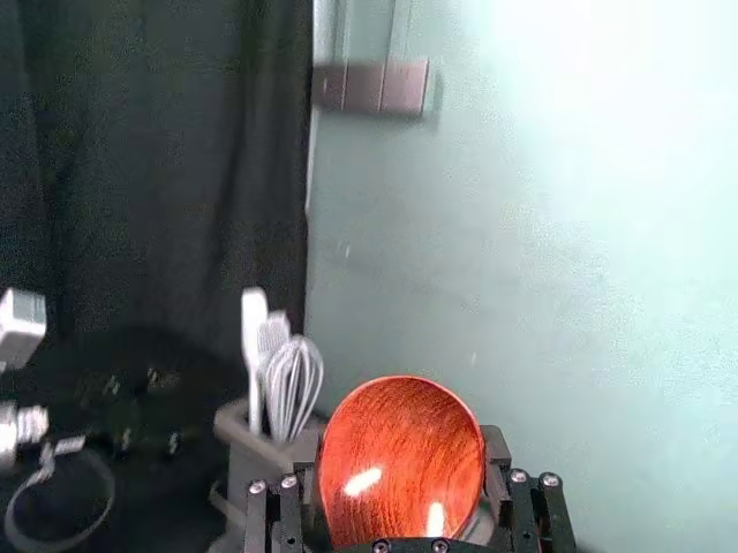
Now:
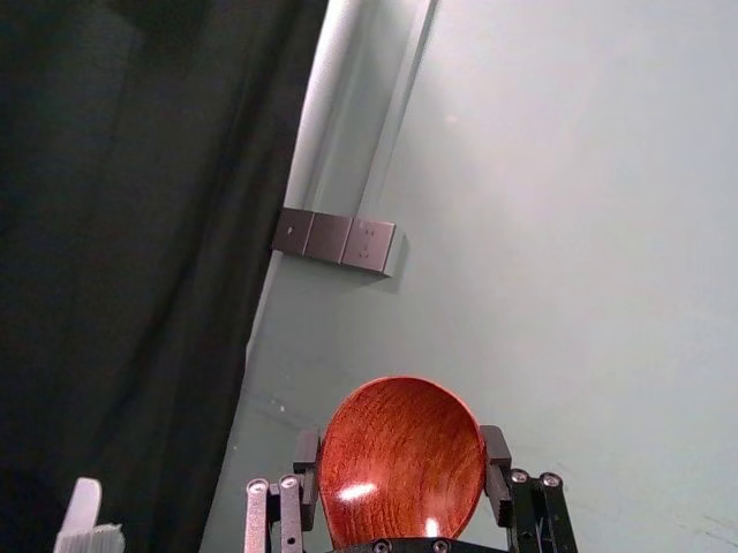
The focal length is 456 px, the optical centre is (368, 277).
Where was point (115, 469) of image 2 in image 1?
[222, 318]
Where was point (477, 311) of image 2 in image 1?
[515, 137]
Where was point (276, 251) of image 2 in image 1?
[315, 110]
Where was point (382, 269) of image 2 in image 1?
[420, 110]
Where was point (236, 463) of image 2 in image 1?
[316, 303]
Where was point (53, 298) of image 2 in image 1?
[138, 185]
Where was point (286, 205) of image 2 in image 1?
[316, 61]
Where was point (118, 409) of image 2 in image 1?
[212, 271]
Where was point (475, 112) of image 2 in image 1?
out of view
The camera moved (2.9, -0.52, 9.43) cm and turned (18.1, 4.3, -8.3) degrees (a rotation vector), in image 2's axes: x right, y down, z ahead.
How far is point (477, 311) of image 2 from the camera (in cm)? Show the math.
Match in image 1: (515, 137)
Lens distortion: small
Corrected for the turn = (515, 137) rotated by (-18.1, -4.3, 8.3) degrees = (481, 305)
Parallax in y = 305 - 311 = -6 px, too small to triangulate
Estimated depth ≈ 70.6 cm
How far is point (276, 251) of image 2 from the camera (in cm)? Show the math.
Match in image 1: (315, 110)
Lens distortion: small
Corrected for the turn = (315, 110) rotated by (-18.1, -4.3, 8.3) degrees = (298, 252)
Parallax in x = 298 - 276 = 22 px
Pixels from centre = 298 - 368 = -70 px
Depth = (focal length * move right - pixels from centre * move ahead) / parallax = (456 * 2.9 - (-70) * 9.43) / 22 = (1322.4 - (-660.1)) / 22 = 1982.5 / 22 = 90.1 cm
